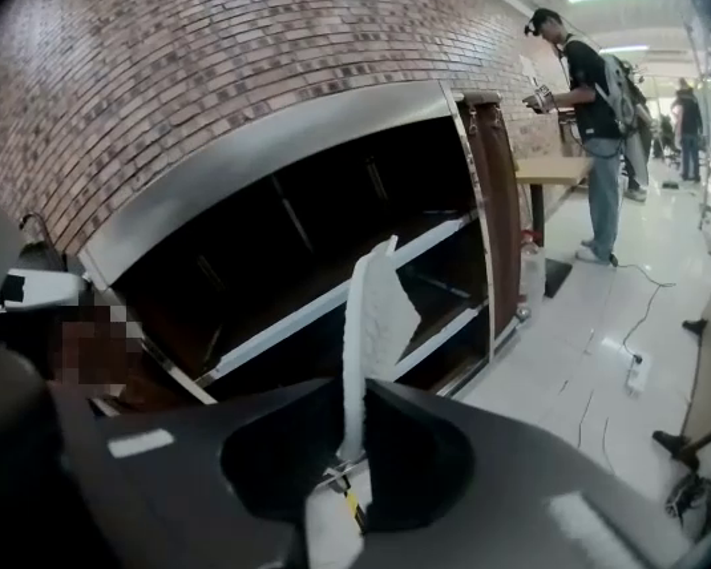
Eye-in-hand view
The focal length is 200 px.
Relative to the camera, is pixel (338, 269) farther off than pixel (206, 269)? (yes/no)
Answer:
No.
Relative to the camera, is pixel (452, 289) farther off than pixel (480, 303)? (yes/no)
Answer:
Yes.
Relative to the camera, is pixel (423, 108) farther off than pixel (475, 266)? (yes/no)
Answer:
No.
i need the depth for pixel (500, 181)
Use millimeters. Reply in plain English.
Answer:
Pixel (500, 181) sits about 454 mm away.
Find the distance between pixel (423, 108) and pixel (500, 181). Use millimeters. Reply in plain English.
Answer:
It's about 330 mm.
